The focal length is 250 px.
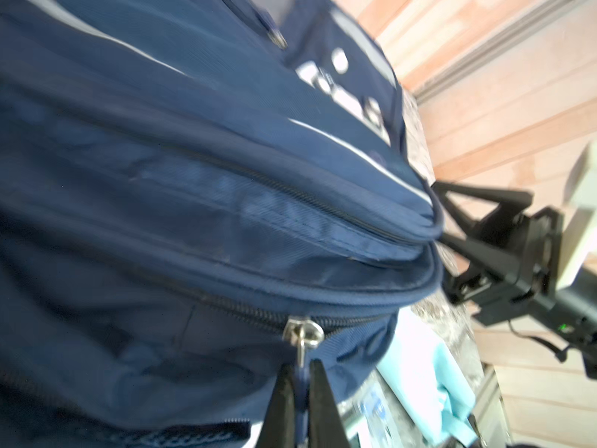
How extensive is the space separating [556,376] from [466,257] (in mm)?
663

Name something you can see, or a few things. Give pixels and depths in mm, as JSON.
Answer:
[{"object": "pouch", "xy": [426, 372], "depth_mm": 338}]

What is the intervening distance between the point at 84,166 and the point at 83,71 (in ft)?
0.107

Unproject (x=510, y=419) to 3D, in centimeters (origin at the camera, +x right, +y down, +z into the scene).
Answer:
(54.3, 46.6, 62.3)

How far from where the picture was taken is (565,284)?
0.189 meters

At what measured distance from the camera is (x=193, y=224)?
0.286 feet

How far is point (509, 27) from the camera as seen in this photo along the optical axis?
0.601 m

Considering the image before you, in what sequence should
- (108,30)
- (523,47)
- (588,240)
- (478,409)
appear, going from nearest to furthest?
(108,30) < (588,240) < (478,409) < (523,47)

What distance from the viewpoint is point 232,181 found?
9.1 cm

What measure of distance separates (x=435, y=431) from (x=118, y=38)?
0.497 metres

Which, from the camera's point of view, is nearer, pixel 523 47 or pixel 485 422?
pixel 485 422

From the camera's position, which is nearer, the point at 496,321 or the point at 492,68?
the point at 496,321

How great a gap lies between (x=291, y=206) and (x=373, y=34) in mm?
622

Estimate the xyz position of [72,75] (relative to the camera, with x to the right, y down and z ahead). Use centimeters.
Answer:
(-7.6, -4.7, 8.6)

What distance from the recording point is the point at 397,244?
0.129m

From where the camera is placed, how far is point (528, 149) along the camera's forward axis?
1.978 ft

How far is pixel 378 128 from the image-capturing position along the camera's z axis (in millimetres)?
274

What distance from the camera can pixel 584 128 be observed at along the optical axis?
0.538 m
